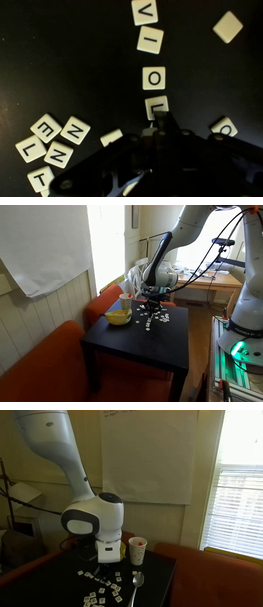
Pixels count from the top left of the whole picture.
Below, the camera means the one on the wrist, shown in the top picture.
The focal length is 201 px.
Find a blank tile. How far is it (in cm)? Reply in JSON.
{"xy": [228, 27], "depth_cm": 16.6}
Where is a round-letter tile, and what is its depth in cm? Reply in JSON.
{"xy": [224, 127], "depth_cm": 18.1}
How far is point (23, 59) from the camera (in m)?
0.15
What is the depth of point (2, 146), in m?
0.16
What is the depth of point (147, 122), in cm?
17.4
